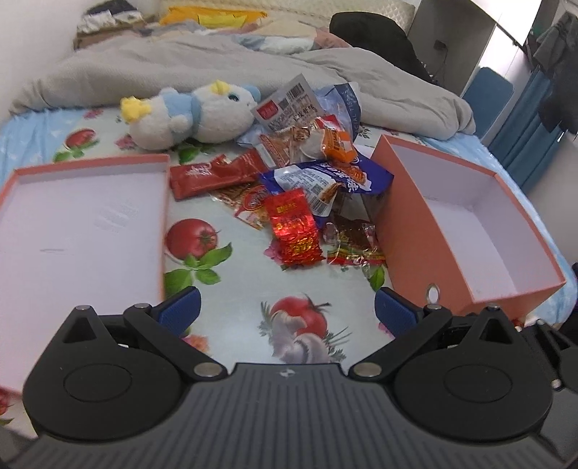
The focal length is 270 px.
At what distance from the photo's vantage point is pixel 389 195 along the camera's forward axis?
0.379 meters

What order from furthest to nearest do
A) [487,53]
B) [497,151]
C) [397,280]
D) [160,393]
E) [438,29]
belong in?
[497,151] > [438,29] > [487,53] > [397,280] > [160,393]

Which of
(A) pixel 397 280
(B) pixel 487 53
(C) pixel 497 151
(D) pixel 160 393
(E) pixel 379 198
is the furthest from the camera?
(C) pixel 497 151

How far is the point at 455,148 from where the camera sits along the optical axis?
77.8cm

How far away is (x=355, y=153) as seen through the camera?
1.332ft

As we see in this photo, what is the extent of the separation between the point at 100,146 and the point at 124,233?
0.231 metres

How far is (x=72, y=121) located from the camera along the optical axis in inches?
16.85

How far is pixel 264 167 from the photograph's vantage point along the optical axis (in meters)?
0.417

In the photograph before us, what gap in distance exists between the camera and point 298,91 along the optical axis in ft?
1.425

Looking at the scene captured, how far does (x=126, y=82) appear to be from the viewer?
0.452 metres

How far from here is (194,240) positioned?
1.075 ft

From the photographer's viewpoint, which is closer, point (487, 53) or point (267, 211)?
point (267, 211)

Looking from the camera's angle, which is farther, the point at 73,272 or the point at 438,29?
the point at 438,29

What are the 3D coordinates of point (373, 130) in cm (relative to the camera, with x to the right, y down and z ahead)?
(22.5, -25.3, 65.8)

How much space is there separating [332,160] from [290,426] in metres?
0.413

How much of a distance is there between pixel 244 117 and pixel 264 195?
151mm

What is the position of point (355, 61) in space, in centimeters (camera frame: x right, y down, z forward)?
(22.9, -56.4, 77.9)

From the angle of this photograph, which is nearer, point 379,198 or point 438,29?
point 379,198

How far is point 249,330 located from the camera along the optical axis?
0.882 feet

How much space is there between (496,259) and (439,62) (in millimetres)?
2068

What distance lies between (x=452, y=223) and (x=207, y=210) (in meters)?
0.471

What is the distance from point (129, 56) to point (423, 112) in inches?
33.54

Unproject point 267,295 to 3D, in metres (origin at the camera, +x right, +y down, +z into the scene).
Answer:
(-0.024, 0.079, 0.303)
